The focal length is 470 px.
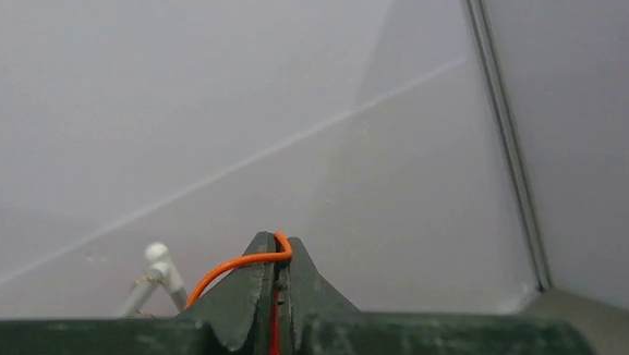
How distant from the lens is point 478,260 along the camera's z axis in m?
1.047

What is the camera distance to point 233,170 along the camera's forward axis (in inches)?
29.75

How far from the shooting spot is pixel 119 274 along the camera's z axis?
678mm

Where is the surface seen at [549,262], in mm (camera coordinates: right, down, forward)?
(543, 199, 1121)

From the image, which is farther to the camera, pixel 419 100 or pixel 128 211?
pixel 419 100

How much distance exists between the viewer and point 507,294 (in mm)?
1102

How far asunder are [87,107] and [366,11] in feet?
1.664

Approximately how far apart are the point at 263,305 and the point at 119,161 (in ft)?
2.108

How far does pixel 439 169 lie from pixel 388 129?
15.4 centimetres

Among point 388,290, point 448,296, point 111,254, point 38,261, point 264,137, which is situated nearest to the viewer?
point 38,261

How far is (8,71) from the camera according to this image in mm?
593

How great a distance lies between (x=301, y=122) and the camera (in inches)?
31.88

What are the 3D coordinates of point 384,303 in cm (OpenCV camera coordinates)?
(13.5, 24.6, 92.6)

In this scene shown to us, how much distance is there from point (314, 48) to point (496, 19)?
401mm

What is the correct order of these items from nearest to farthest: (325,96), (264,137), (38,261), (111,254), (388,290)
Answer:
(38,261) < (111,254) < (264,137) < (325,96) < (388,290)

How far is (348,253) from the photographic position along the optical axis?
0.876 meters

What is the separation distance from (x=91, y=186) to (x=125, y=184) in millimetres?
48

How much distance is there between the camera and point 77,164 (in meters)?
0.641

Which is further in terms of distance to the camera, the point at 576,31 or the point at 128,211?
the point at 576,31

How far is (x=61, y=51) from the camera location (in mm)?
622

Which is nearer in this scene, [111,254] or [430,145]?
[111,254]

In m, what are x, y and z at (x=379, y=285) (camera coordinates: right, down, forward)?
(0.125, 0.210, 0.917)

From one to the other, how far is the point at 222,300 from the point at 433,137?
0.909 m
